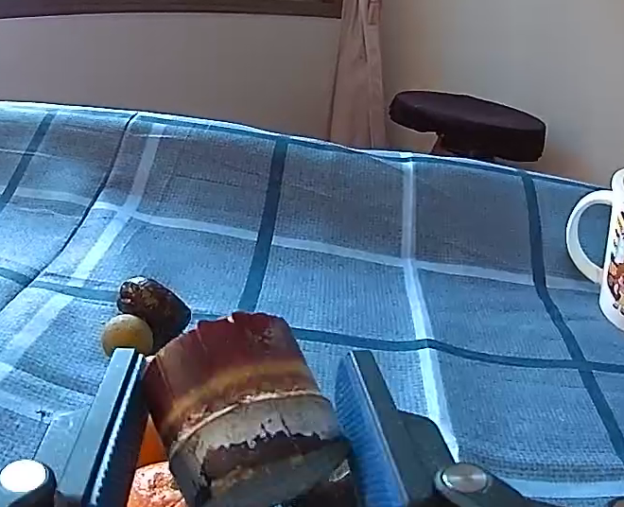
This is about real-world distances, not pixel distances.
How far is the point at (x=258, y=9) to the point at (x=576, y=83)? 1.33 metres
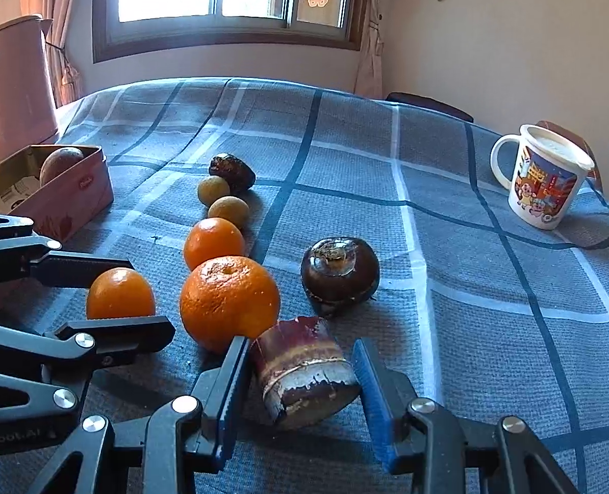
How far is the point at (x=152, y=274) to the point at (x=524, y=262)? 0.29 metres
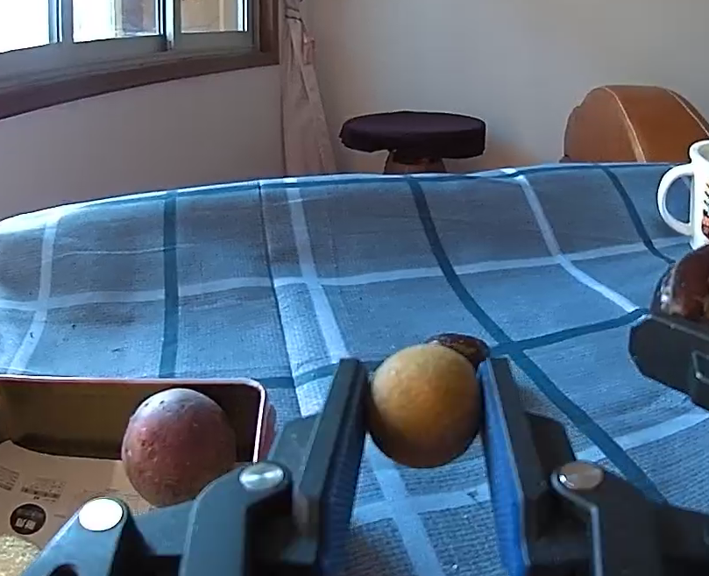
How far is the point at (x=703, y=307) to the point at (x=372, y=121)? 2.18 metres
